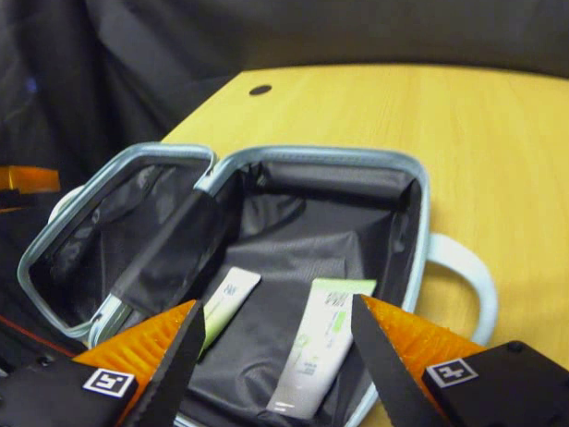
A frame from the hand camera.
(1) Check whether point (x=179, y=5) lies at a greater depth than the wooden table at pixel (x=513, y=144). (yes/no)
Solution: Yes
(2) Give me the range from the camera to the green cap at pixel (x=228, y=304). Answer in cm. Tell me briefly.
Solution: The z-distance from the camera to the green cap at pixel (x=228, y=304) is 28.0 centimeters.
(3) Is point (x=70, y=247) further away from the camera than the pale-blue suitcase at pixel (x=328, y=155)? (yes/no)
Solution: Yes
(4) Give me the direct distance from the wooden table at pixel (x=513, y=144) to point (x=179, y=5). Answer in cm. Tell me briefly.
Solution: The Euclidean distance from the wooden table at pixel (x=513, y=144) to point (x=179, y=5) measures 78.6 centimeters.
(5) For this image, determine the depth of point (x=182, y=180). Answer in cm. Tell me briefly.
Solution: From the viewpoint of this photo, point (x=182, y=180) is 36.4 centimeters away.
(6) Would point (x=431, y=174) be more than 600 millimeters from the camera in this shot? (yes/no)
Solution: No
